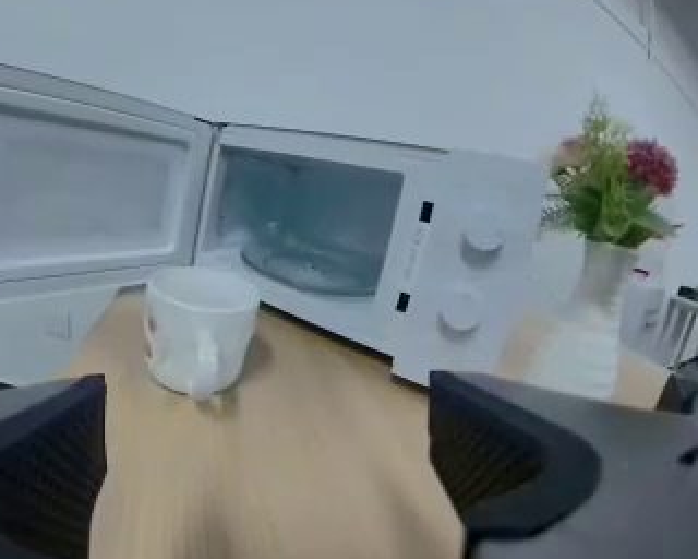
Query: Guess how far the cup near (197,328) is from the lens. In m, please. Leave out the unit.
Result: 0.235
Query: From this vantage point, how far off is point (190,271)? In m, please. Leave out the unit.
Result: 0.300
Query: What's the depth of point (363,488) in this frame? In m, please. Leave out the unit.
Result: 0.229
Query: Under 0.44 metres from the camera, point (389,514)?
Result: Yes.
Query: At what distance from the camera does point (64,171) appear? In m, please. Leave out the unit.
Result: 0.256
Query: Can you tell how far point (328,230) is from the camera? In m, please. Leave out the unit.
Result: 0.699
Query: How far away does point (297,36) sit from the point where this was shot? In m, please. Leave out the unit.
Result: 0.770
